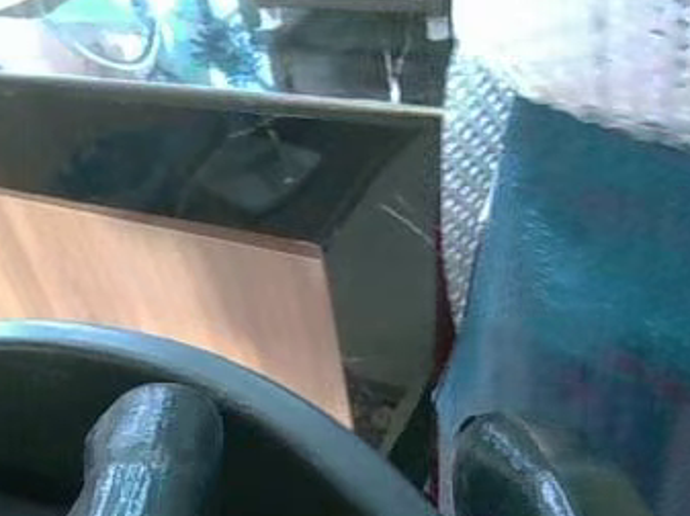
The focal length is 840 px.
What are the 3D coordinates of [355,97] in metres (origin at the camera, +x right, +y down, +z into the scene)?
(0.004, -0.077, 0.415)

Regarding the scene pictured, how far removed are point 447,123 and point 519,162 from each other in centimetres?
6.2

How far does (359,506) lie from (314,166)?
34.3 cm

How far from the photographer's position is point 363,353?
1.715 ft

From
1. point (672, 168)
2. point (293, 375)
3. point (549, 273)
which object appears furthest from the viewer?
point (293, 375)

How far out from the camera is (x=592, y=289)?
0.277 metres

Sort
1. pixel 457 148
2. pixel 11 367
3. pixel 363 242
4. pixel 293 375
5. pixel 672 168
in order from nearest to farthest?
1. pixel 11 367
2. pixel 672 168
3. pixel 457 148
4. pixel 363 242
5. pixel 293 375

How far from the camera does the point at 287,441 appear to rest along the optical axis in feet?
0.424

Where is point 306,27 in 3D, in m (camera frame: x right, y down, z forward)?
(-0.023, -0.128, 0.480)

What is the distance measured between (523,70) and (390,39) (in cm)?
22.0

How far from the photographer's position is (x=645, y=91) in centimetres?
21.8

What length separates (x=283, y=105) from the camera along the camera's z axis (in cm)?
42.9

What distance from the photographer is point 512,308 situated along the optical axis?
316 millimetres

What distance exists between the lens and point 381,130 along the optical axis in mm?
413

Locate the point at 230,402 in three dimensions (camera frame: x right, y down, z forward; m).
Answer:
(-0.019, 0.024, 0.137)

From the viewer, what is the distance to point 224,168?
0.489 metres

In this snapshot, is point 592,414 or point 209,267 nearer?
point 592,414

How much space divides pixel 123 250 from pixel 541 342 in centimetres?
37.8

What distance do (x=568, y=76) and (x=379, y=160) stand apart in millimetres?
201

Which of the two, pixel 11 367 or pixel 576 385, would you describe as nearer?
pixel 11 367

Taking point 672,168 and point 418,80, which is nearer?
point 672,168

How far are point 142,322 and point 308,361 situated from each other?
162 millimetres

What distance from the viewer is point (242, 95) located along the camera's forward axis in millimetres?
442
